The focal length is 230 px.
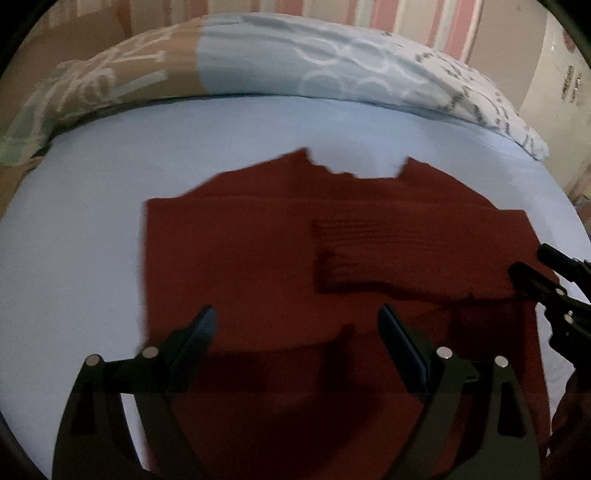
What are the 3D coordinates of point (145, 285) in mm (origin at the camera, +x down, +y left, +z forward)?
(34, 119, 150)

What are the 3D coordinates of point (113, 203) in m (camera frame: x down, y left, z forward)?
(-0.047, 0.221, 0.207)

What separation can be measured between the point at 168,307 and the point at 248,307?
2.40 inches

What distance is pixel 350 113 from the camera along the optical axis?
1.126ft

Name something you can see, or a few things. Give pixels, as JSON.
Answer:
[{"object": "striped wall", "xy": [406, 22]}]

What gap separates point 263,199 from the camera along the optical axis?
0.651ft

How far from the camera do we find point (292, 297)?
0.152m

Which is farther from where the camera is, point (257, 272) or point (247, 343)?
point (257, 272)

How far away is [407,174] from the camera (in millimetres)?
240

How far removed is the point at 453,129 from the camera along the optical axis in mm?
368

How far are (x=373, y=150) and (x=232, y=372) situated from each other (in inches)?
11.83

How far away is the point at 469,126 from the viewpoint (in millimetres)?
377

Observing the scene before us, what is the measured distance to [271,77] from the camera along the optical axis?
0.335 m

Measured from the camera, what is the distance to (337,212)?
192mm

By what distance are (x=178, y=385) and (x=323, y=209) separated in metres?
0.169

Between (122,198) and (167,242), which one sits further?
(122,198)

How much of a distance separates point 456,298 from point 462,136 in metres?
0.423

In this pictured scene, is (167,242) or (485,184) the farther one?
(485,184)
